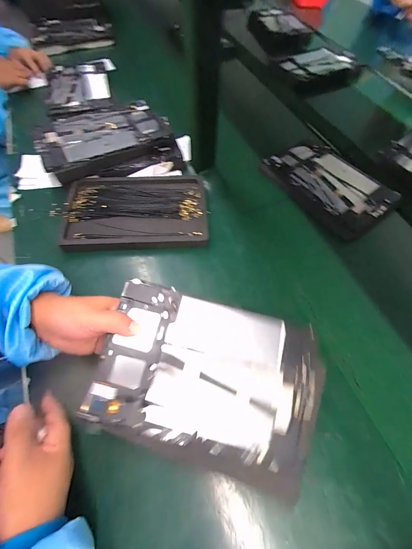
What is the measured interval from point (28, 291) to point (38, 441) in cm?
14.9

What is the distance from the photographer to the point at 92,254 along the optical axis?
42.8 cm

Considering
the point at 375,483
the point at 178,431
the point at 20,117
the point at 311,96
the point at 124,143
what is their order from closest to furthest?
the point at 178,431 < the point at 375,483 < the point at 124,143 < the point at 20,117 < the point at 311,96

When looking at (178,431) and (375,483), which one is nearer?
(178,431)

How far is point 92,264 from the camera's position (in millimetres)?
436

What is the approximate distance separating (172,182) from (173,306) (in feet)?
0.98

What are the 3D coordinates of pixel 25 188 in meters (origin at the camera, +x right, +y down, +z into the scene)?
(-0.354, -0.169, 0.502)

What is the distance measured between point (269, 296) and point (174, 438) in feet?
0.88

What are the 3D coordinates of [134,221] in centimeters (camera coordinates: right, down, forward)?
(-12.7, -9.5, 45.6)

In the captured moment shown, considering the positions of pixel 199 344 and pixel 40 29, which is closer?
pixel 199 344

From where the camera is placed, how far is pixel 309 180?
0.52m

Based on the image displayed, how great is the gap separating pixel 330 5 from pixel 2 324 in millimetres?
1719

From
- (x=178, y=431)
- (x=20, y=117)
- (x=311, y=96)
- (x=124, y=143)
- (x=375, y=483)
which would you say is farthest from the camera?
(x=311, y=96)

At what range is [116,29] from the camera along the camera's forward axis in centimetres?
83.5

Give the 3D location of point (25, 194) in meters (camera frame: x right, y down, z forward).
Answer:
(-0.344, -0.153, 0.487)

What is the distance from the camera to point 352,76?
0.75 m

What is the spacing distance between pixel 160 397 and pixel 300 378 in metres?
0.16

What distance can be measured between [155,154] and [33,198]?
24.6 centimetres

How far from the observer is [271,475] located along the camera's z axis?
0.882ft

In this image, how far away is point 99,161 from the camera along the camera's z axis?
1.564 feet

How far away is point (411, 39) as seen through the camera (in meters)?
0.87

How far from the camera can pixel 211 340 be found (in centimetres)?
29.7

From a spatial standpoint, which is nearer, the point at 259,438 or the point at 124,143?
the point at 259,438
